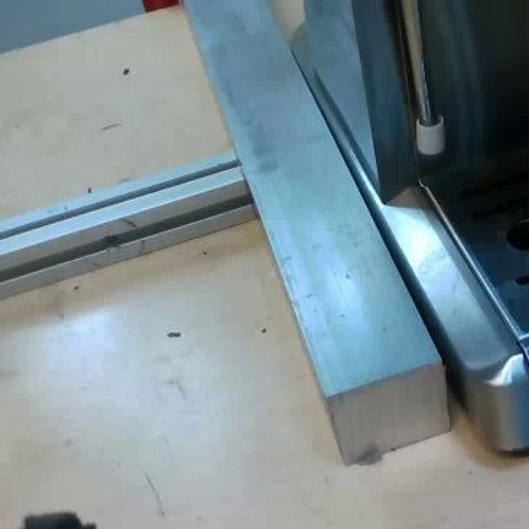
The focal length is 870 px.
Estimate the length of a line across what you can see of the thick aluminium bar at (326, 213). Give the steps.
Physical size ~ 4.9 cm
Edges: (267, 235), (363, 201)
Size in the image = sqrt((363 - 267)**2 + (235 - 201)**2) = 102 px
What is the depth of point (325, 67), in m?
0.468
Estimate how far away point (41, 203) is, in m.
0.547
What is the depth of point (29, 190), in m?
0.557
